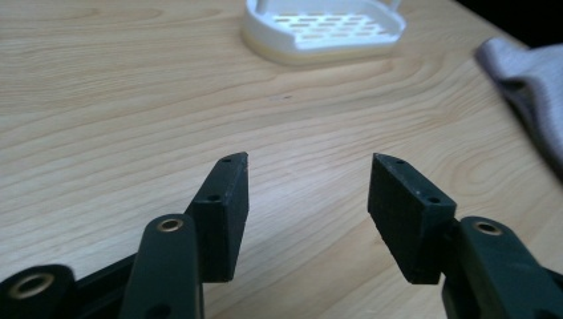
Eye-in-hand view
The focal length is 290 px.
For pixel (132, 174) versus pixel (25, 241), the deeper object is pixel (132, 174).
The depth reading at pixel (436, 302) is 12.8 cm.
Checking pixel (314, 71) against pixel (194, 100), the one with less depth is pixel (194, 100).
